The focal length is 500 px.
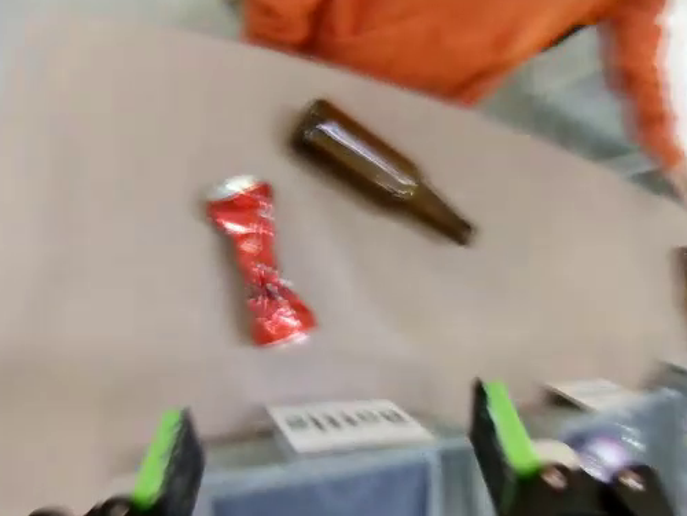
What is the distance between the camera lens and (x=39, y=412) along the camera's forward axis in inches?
11.65

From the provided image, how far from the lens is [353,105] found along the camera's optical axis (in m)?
0.477

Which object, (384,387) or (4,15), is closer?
(384,387)

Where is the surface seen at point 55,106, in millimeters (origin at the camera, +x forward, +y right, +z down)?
(334, -224, -121)

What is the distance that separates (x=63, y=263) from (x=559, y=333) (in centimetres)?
53.8

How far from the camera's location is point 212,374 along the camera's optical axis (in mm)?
364

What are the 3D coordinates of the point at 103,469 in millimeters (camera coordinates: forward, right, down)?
(311, -173, 154)

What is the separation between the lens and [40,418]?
296 mm

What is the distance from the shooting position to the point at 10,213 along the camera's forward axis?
0.306 m

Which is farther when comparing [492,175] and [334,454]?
[492,175]

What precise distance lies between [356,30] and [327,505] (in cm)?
48.2

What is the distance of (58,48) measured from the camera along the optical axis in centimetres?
33.9

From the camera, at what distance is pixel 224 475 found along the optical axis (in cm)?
28.0

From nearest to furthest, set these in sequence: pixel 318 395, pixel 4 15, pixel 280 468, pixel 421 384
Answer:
pixel 280 468
pixel 318 395
pixel 421 384
pixel 4 15

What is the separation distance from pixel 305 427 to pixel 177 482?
0.796 feet

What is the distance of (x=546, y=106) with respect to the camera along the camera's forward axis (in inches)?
72.56

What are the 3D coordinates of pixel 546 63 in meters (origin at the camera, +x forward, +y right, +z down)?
(1.815, 0.831, -0.787)

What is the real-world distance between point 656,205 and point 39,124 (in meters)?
0.928

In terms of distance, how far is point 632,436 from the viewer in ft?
1.803

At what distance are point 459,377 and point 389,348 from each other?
90 mm

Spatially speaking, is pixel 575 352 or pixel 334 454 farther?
pixel 575 352

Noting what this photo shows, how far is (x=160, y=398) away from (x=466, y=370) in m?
0.297

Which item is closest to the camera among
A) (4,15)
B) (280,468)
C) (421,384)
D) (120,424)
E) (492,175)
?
(280,468)
